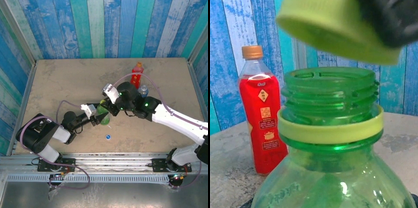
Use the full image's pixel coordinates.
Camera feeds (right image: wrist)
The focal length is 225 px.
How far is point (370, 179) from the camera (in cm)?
6.5
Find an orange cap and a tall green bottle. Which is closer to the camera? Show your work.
Orange cap: at (252, 51), depth ≈ 33.6 cm
Tall green bottle: at (331, 192), depth ≈ 6.0 cm
Depths: 6.0 < 33.6
Answer: tall green bottle
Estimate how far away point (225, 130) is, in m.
0.615
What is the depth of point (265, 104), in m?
0.361
